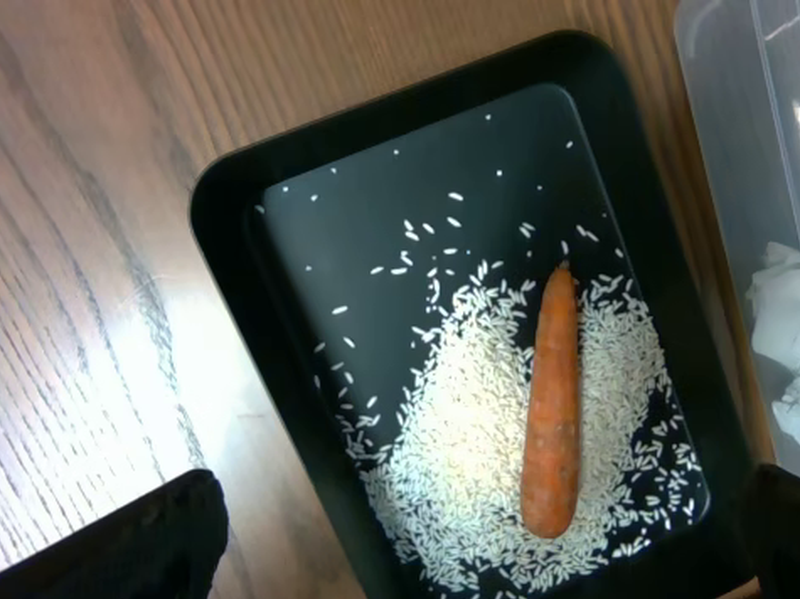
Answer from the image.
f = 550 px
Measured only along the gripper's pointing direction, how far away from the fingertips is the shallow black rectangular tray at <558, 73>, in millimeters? The shallow black rectangular tray at <558, 73> lies ahead of the gripper tips, along the gripper axis, by 206 millimeters.
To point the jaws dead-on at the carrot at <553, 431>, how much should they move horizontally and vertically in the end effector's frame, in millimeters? To line the gripper up with the carrot at <553, 431> in its own frame, it should move 36 millimeters right and 94 millimeters down.
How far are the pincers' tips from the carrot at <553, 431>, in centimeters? From the end effector fingertips to the carrot at <553, 431> it is 16.6 centimeters.
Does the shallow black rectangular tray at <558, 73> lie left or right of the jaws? Compared with the jaws, the shallow black rectangular tray at <558, 73> is off to the right.
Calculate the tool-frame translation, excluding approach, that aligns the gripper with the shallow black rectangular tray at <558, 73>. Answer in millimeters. The in-plane displacement from the gripper axis to the shallow black rectangular tray at <558, 73> amounts to 38 millimeters right and 57 millimeters up.
